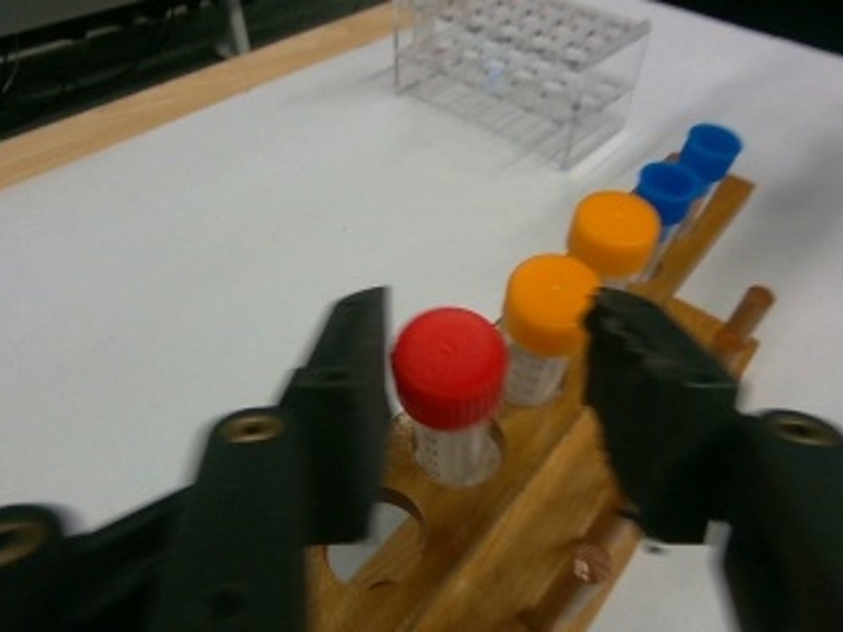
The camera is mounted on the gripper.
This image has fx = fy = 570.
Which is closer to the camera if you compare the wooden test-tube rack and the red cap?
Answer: the red cap
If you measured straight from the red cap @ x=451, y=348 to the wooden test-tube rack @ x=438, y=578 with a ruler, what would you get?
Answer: 0.059 meters
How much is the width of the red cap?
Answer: 0.017 meters
